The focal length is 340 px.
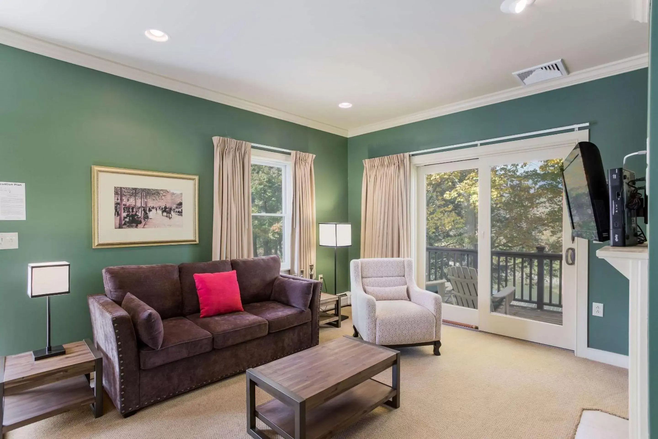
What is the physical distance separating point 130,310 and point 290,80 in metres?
2.44

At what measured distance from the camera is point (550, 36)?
2.57 meters

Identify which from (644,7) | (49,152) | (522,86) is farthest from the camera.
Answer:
(522,86)

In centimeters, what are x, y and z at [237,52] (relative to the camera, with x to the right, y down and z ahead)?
(-75, -137, 280)

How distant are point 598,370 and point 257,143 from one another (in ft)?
13.2

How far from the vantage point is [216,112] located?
371 cm

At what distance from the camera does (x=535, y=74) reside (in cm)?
318

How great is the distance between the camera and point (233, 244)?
145 inches

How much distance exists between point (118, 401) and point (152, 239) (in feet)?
4.74

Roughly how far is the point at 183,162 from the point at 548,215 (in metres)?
3.75

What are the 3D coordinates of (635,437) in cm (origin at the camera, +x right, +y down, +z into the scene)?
(138, 98, 153)

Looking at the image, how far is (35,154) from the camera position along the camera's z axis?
263 centimetres

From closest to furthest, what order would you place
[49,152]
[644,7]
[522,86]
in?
[644,7] → [49,152] → [522,86]

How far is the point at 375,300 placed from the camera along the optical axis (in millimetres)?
3359

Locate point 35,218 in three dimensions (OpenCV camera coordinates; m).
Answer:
(-2.25, -0.01, 2.63)

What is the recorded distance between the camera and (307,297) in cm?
332

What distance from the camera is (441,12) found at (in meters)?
2.27

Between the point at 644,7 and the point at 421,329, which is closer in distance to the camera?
the point at 644,7

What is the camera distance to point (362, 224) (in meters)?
4.89

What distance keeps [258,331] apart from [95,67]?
2.63 metres

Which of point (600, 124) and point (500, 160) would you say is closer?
point (600, 124)

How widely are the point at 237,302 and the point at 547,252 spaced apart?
314 cm

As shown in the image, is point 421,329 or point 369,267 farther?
point 369,267
